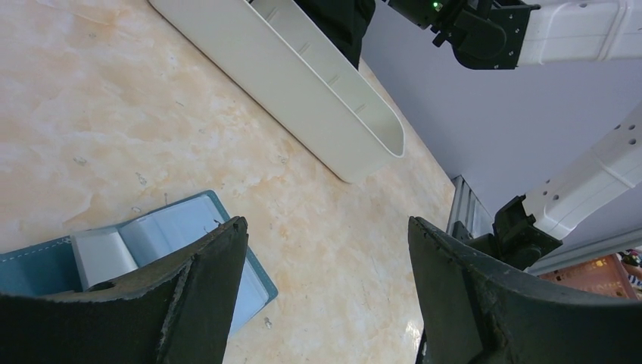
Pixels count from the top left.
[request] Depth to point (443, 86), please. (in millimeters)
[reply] ~752 millimeters
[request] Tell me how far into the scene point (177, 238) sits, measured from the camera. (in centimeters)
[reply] ~21.8 centimeters
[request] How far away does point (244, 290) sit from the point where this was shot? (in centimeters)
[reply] ~23.5 centimeters
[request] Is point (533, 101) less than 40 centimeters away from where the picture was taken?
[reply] no
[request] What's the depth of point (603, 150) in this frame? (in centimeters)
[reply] ~39.8 centimeters
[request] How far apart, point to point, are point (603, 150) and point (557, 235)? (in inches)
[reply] ~4.9 inches
